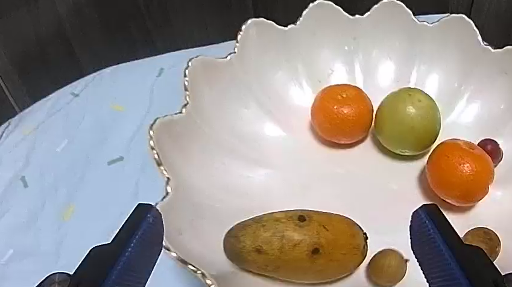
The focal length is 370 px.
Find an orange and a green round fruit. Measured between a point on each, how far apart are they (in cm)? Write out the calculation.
Orange: pixel (342, 114), depth: about 25.5 cm
Green round fruit: pixel (407, 120), depth: about 23.8 cm
Difference across the image: about 4.2 cm
Depth difference = 25.5 - 23.8 = 1.7 cm
Total distance = sqrt(difference across the image^2 + depth difference^2) = sqrt(4.2^2 + 1.7^2) = 4.5 cm
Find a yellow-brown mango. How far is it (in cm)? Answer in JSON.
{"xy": [295, 245], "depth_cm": 16.5}
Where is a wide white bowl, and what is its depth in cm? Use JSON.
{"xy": [231, 134], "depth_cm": 25.9}
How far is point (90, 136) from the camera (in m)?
0.296
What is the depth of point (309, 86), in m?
0.302
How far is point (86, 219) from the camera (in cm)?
23.5
